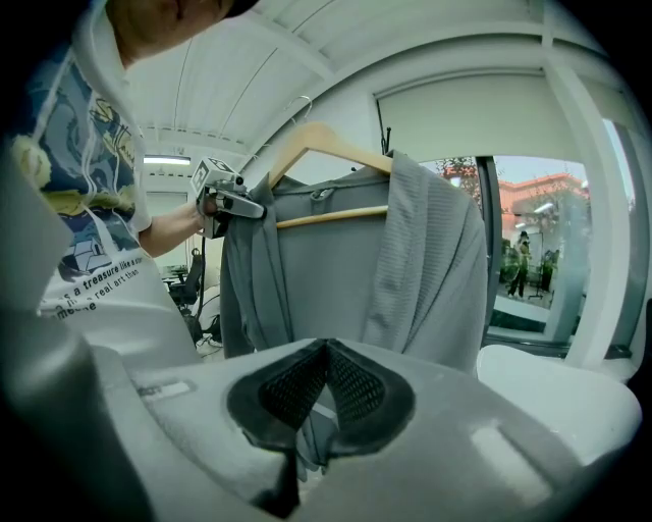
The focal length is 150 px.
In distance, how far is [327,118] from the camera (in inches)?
46.33

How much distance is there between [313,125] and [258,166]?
8.608 ft

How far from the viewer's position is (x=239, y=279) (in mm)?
266

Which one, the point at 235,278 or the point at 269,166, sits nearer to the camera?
the point at 235,278

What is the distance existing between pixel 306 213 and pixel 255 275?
0.454ft

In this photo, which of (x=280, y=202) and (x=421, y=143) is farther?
(x=421, y=143)

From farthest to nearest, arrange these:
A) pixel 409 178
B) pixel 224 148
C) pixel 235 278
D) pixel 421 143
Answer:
pixel 224 148, pixel 421 143, pixel 235 278, pixel 409 178

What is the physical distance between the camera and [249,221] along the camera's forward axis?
265 millimetres

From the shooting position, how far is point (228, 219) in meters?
0.276

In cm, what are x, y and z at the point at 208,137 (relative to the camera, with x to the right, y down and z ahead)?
(-179.3, -187.1, 157.4)

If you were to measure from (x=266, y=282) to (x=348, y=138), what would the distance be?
4.450 ft

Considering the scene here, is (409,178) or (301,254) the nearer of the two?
(409,178)

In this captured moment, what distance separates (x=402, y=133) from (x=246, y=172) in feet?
9.091

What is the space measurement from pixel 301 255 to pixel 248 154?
9.332 feet

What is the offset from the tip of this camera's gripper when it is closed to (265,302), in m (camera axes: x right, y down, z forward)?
(-0.100, 0.016, 0.142)

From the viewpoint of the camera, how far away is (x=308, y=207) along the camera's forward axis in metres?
0.233

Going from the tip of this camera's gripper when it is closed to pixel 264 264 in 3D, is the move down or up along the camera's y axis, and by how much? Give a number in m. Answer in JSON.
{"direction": "up", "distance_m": 0.048}

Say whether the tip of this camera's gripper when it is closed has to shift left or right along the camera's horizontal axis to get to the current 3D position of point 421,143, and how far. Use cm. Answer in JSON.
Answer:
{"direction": "right", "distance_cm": 68.8}

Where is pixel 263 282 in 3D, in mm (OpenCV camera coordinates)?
(-110, 36, 250)

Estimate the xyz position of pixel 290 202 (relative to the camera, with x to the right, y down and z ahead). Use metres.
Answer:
(-0.062, -0.100, 0.245)

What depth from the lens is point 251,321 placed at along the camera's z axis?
0.842 ft

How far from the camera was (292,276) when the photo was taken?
0.243 metres

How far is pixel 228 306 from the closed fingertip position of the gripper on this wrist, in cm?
27.4

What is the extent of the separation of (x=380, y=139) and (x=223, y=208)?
1.310 metres

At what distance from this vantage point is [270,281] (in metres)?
0.248

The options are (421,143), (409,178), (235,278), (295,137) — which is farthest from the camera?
(421,143)

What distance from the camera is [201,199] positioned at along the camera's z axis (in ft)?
0.737
